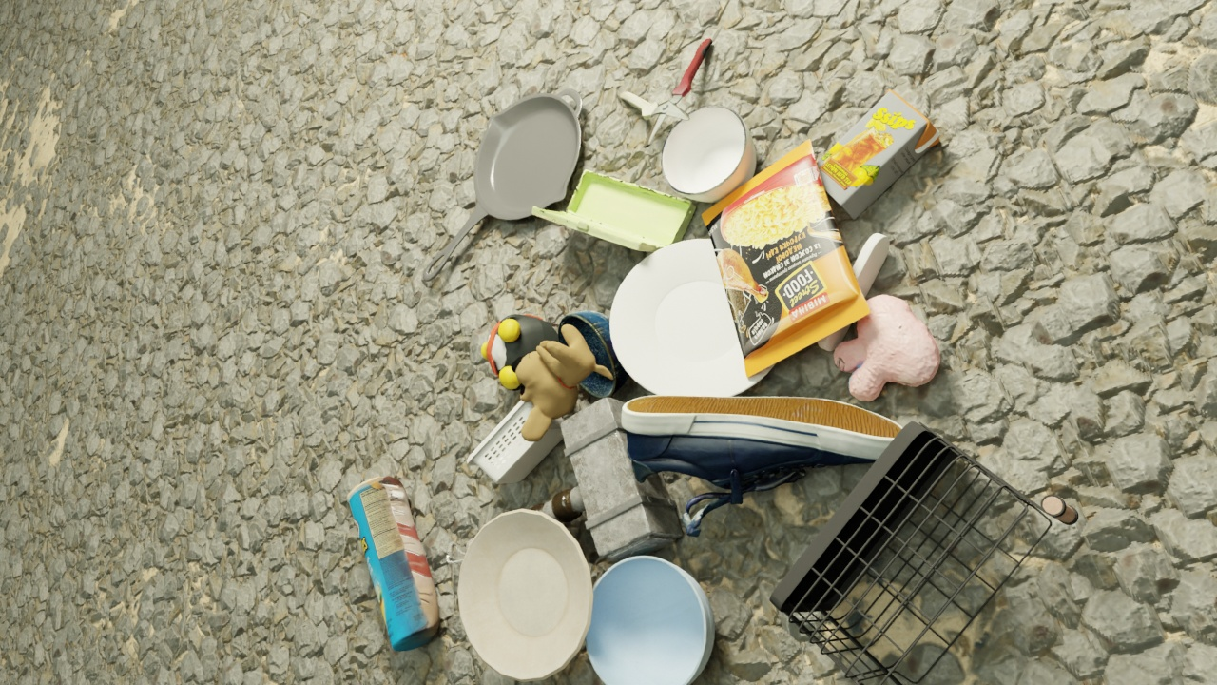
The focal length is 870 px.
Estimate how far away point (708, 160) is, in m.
1.03
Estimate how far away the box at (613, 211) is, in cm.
112.9
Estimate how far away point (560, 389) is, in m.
0.99
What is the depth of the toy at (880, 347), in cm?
90.2
